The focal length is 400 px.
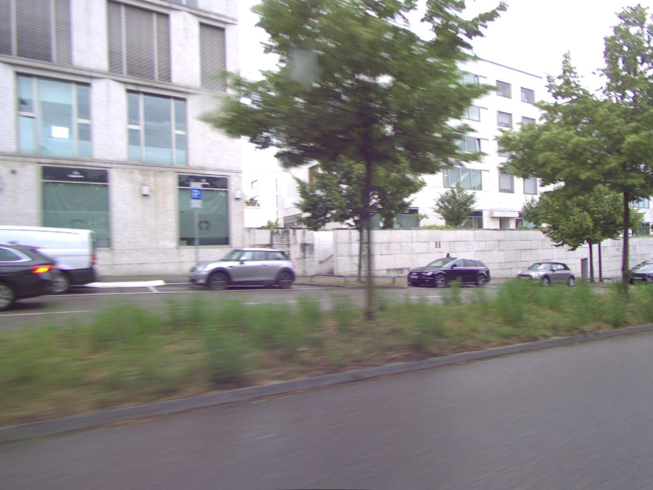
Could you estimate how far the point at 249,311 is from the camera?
599 centimetres

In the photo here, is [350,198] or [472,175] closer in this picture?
[350,198]

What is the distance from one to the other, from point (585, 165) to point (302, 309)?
8041mm

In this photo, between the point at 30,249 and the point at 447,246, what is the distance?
25574mm

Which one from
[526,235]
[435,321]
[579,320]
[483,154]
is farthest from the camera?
[526,235]

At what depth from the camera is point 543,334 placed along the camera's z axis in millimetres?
6986

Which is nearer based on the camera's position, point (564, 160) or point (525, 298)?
point (525, 298)

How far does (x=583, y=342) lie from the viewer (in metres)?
6.99

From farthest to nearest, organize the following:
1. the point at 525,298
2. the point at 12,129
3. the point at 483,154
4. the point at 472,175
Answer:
1. the point at 472,175
2. the point at 12,129
3. the point at 525,298
4. the point at 483,154

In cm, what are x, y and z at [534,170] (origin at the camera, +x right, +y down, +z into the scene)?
(577, -199, 1117)

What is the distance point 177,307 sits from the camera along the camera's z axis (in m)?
6.07

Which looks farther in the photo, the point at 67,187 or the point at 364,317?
the point at 67,187

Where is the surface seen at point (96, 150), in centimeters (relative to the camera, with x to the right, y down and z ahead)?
(-1054, -413, 1848)

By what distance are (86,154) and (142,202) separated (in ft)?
10.3

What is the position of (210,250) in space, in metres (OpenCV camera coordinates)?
(-6.01, 0.26, 20.87)

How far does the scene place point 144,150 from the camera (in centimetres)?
1977

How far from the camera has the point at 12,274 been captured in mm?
8698

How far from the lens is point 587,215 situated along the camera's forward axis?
84.7 feet

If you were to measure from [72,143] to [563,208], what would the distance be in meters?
29.6

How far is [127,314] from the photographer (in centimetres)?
535

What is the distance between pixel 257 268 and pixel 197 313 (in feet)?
27.5

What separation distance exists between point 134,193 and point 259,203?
60.4 meters

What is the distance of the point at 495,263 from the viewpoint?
1260 inches
